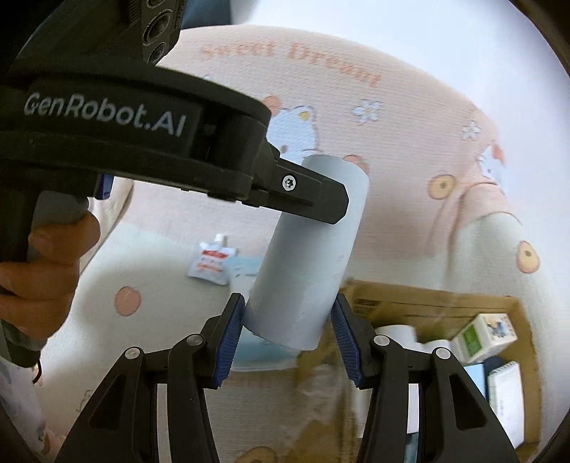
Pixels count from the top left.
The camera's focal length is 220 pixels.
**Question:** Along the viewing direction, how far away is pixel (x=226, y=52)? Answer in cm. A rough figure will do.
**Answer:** Approximately 27 centimetres

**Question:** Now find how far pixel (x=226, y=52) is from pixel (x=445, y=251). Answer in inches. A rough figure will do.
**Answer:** Approximately 23 inches

